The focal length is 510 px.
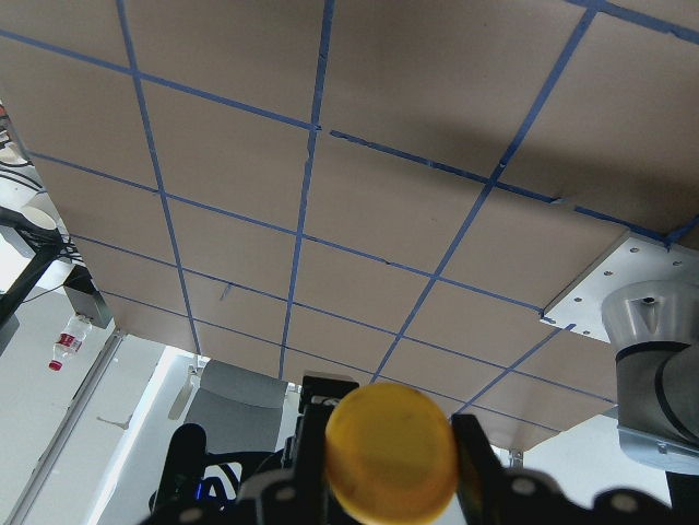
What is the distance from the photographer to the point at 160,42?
60.0cm

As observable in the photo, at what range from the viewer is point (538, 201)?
0.660 m

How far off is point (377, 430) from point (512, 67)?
48.0 centimetres

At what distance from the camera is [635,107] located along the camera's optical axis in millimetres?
521

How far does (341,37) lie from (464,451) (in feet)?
1.630

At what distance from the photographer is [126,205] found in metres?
0.907

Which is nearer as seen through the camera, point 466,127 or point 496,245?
point 466,127

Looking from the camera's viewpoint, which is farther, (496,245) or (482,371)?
(482,371)

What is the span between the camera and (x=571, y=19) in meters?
0.467

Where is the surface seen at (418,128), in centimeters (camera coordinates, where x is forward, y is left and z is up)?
(61.1, -8.1, 16.1)

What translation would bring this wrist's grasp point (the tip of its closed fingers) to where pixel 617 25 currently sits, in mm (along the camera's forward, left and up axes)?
(301, -231, 274)

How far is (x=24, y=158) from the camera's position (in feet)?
2.968

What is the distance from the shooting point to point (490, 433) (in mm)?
1391

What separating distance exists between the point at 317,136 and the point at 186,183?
270 mm

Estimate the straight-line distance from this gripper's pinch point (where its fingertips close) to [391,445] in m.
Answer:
0.026

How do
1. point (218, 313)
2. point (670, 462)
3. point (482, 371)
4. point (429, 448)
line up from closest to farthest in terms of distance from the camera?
point (429, 448), point (670, 462), point (482, 371), point (218, 313)

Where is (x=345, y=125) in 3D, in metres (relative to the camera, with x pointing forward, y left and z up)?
(0.636, 0.008, 0.172)

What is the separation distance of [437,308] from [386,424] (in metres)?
0.810

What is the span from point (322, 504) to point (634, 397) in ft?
2.159

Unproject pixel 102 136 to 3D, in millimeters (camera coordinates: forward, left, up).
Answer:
(769, 378, 191)

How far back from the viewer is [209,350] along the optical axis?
1404 millimetres

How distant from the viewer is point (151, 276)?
111.3 centimetres

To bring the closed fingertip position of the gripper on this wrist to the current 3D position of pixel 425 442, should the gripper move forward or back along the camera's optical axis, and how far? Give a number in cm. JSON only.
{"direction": "back", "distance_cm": 2.3}

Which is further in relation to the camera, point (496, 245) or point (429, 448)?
point (496, 245)

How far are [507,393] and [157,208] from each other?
2.756 ft

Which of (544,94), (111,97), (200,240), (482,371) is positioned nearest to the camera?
(544,94)

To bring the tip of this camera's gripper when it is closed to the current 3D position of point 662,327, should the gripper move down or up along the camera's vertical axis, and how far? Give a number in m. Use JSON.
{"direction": "down", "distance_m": 0.031}
